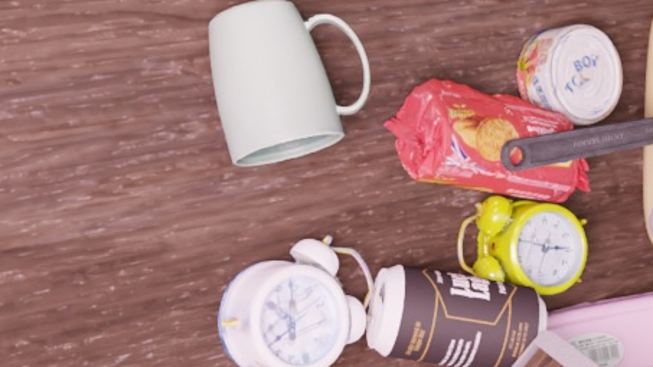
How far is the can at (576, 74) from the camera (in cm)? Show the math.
Edge pixels: (516, 75), (623, 75)
Physical span ≈ 9.1 cm
Apparent span = 623 - 516 = 107 px
Focal length ≈ 1320 px
Distance from the camera = focal length × physical span / apparent span = 1320 × 9.1 / 107 = 112.3 cm
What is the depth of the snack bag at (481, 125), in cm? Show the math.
Edge pixels: (388, 129), (587, 163)
Physical span ≈ 16.3 cm
Apparent span = √((587 - 388)² + (163 - 129)²) = 202 px
Distance from the camera = focal length × physical span / apparent span = 1320 × 16.3 / 202 = 106.5 cm
